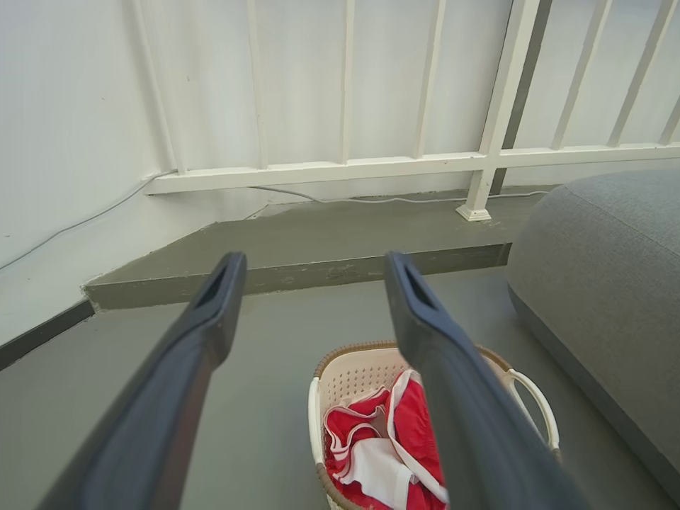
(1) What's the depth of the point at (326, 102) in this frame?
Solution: The camera depth at the point at (326, 102) is 988 mm.
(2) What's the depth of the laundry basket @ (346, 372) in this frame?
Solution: The camera depth at the laundry basket @ (346, 372) is 539 mm.
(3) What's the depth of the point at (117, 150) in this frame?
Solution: The camera depth at the point at (117, 150) is 654 mm.
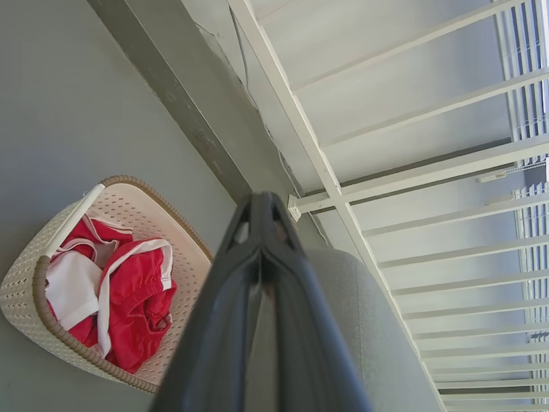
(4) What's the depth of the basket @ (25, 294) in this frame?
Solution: The camera depth at the basket @ (25, 294) is 311 mm.
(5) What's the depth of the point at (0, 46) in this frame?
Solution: The camera depth at the point at (0, 46) is 426 mm.
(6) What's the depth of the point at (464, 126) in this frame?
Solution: The camera depth at the point at (464, 126) is 1065 mm.
